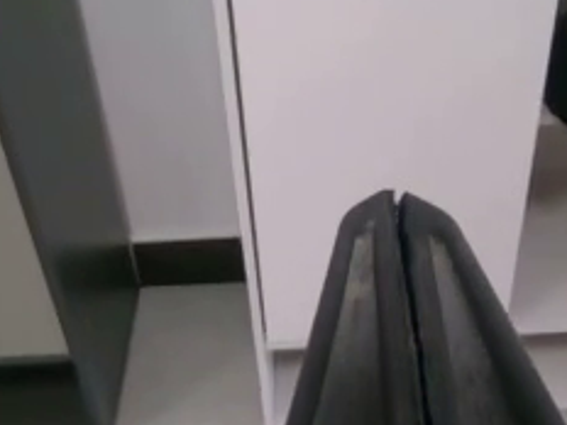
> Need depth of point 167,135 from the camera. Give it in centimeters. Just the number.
93.9
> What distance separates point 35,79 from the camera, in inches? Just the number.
27.8
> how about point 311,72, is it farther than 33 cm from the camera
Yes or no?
yes
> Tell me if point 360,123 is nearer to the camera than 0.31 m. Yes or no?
no
